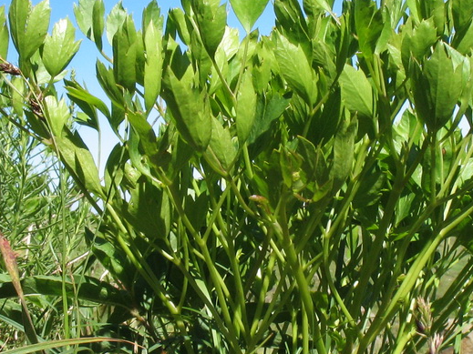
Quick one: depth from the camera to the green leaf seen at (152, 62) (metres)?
Depth: 0.471 metres.
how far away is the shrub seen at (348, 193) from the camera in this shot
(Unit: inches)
Roughly 20.3 inches from the viewpoint.
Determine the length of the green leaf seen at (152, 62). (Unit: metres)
I'd guess 0.046 metres.
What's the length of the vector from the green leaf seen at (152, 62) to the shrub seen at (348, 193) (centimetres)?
It's about 12.9 centimetres.
